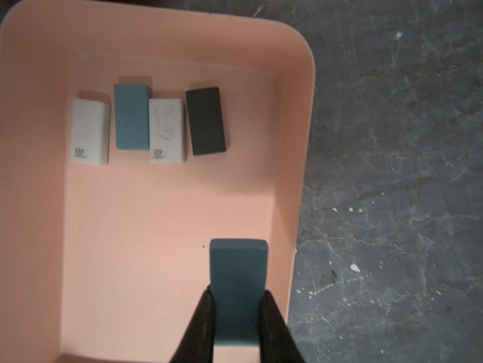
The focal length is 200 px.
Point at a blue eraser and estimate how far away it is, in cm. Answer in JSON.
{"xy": [238, 256], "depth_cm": 8.8}
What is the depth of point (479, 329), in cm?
18.3
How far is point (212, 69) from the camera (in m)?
0.163
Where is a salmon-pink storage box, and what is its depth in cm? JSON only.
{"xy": [106, 232], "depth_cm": 16.6}
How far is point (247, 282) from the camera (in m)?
0.089
